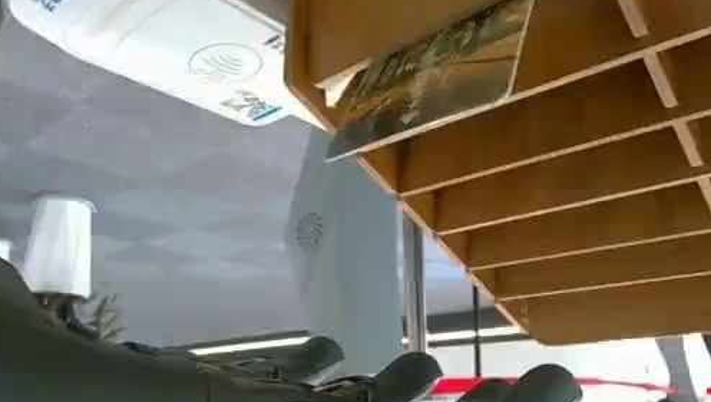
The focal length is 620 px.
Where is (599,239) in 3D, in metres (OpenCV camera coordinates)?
(0.092, 0.014, 0.227)

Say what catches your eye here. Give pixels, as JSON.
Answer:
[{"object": "card", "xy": [435, 66]}]

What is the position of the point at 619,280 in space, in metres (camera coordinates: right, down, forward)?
(0.106, 0.032, 0.241)

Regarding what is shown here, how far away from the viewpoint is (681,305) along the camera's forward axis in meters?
0.247

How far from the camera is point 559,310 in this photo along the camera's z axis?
282 mm

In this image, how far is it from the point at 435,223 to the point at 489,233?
0.027 meters

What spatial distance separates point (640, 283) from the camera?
0.260 m

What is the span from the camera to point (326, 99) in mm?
209

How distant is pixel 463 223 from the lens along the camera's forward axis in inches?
9.46

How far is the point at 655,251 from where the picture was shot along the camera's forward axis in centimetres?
23.5

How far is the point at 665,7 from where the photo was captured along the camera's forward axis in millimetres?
158

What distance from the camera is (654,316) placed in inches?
10.00
